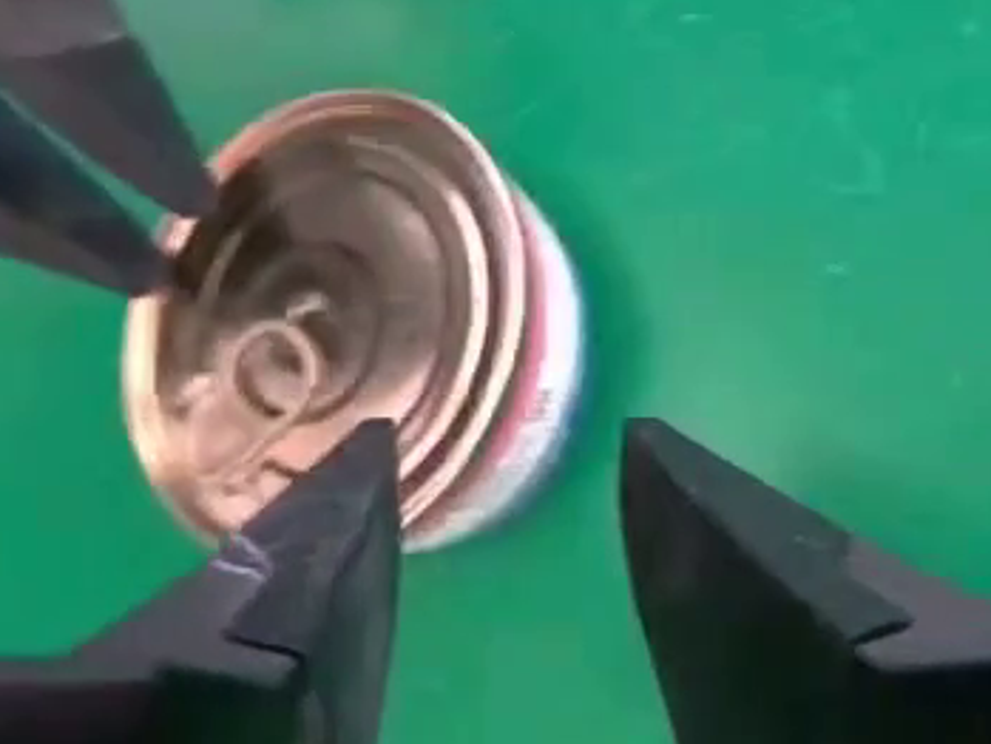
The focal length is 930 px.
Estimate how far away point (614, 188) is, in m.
0.188
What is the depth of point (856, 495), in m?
0.154
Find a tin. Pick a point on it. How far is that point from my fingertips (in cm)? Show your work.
Where the fingertips would meet: pixel (531, 467), depth ≈ 10.9 cm
Tin: pixel (347, 316), depth ≈ 16.3 cm
Forward = object depth − fingertip depth = 16.3 − 10.9 = 5.4 cm
Right of the fingertips ≈ -2.7 cm
Down from the fingertips ≈ -1.7 cm
Distance = √(forward² + right² + down²) = √(5.4² + (-2.7)² + (-1.7)²) = 6.3 cm
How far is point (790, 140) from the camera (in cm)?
17.3
